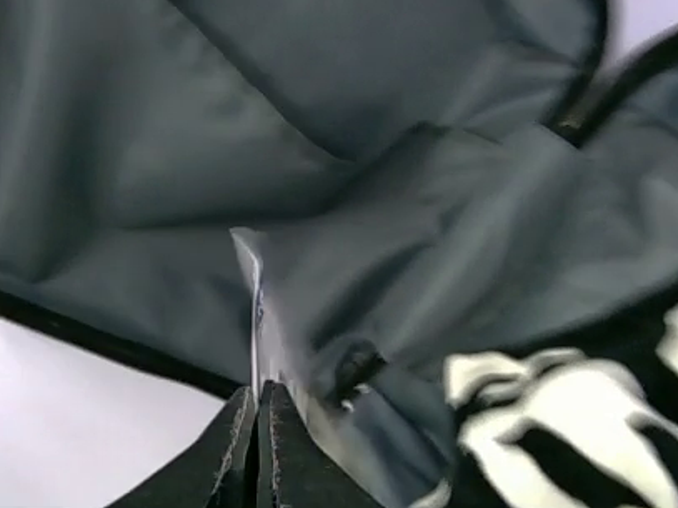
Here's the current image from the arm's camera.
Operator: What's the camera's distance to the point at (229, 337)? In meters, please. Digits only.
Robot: 0.546
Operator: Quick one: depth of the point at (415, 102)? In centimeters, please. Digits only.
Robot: 50.4
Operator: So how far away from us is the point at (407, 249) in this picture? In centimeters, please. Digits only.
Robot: 55.1
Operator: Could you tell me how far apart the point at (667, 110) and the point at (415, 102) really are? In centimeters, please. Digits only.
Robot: 16.7
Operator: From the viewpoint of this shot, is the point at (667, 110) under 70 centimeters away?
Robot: Yes
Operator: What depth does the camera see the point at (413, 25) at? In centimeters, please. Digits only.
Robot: 48.2
